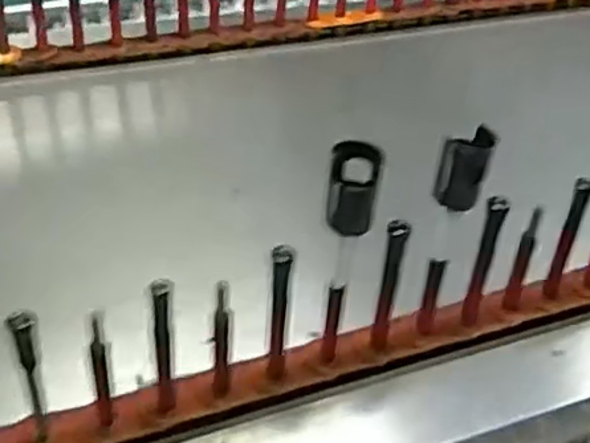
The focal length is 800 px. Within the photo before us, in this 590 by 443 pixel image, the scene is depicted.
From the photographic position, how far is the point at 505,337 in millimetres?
813

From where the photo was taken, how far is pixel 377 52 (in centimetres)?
134.1

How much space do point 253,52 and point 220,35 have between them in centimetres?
6.2

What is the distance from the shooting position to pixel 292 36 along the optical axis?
1285mm

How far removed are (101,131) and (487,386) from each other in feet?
2.392

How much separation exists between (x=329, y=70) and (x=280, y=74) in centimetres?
8.3

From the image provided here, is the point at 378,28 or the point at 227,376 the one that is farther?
the point at 378,28

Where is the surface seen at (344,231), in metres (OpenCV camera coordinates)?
(0.040, 0.008, 0.650)

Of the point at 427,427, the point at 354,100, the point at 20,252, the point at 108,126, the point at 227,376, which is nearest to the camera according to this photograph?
the point at 227,376

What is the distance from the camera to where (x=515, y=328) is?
816mm

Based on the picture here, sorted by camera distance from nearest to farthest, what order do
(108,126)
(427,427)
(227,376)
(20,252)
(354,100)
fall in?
(227,376) → (427,427) → (20,252) → (108,126) → (354,100)

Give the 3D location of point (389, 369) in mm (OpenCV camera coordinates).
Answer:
(89, 140, 750)

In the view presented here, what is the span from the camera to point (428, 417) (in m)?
0.780

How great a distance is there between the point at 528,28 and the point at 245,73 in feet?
1.748

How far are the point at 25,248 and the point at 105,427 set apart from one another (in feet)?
1.655

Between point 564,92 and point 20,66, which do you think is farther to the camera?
point 564,92

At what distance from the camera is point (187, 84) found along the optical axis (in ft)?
4.089

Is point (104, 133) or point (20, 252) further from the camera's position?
point (104, 133)

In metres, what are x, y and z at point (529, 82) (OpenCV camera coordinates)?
(0.426, -0.252, 1.437)

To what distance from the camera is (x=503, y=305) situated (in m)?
0.818

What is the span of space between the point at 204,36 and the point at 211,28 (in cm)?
1.6

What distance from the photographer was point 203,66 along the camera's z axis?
1.243 metres

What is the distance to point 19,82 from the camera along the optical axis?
45.03 inches
